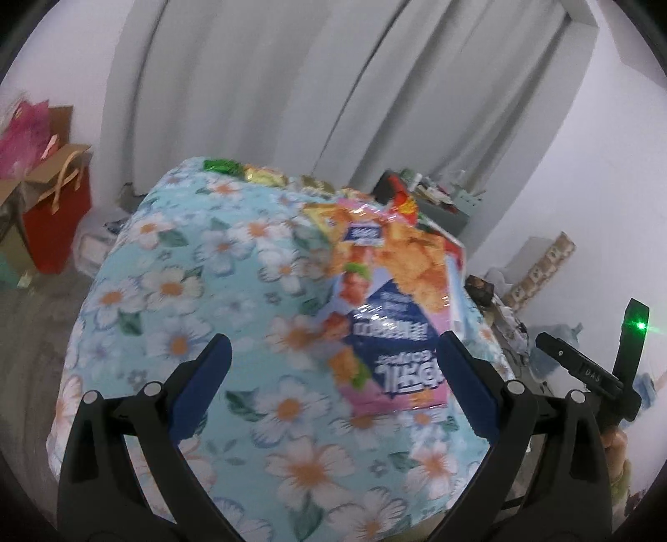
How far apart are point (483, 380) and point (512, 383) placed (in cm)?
1.1

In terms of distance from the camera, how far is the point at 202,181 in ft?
1.212

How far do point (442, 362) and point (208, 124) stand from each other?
47.15 inches

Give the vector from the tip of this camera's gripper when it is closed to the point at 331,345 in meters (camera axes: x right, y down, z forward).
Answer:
(-0.003, 0.036, 0.092)

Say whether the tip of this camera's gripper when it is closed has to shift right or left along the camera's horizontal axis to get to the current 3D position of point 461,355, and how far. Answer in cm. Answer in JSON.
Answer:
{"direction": "right", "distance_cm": 4.9}

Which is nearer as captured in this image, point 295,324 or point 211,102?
point 295,324

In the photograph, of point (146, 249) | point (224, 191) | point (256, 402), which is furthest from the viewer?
point (224, 191)

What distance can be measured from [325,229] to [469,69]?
1.432 m

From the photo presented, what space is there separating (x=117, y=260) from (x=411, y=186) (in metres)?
1.327

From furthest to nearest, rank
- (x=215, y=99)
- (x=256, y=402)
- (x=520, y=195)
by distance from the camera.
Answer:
(x=520, y=195), (x=215, y=99), (x=256, y=402)

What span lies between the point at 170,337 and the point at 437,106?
60.27 inches

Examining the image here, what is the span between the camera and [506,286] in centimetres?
162.1

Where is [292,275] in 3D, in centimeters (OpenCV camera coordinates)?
(-5.2, 1.1, 30.5)

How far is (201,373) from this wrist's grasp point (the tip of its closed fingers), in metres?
0.071

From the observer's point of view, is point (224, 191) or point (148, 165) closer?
point (224, 191)

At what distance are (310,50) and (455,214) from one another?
3.849 ft

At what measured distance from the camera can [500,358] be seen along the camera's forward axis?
372mm

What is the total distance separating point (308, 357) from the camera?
0.233m

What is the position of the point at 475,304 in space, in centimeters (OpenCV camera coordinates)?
(93.9, 25.2, 152.4)

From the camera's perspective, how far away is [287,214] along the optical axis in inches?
15.91

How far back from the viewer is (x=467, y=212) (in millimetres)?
1474

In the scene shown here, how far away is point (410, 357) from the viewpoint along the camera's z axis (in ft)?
0.779

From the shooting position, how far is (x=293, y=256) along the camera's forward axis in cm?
33.1

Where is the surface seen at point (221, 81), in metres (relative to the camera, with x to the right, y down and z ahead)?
(-0.471, -0.764, 0.776)

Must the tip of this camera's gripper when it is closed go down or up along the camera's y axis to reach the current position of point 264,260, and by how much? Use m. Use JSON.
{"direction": "up", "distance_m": 0.042}

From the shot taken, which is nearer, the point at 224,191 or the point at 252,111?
the point at 224,191

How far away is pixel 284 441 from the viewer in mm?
163
